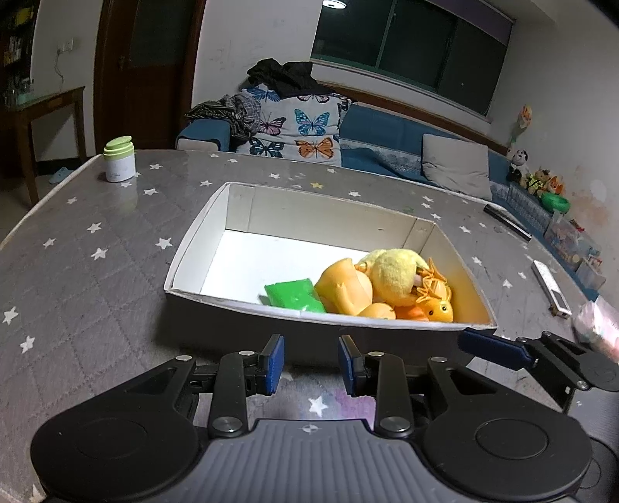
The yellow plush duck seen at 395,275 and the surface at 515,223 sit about 633 millimetres from each other.
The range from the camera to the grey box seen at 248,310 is 185 millimetres.
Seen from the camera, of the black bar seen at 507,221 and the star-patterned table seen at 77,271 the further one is the black bar.
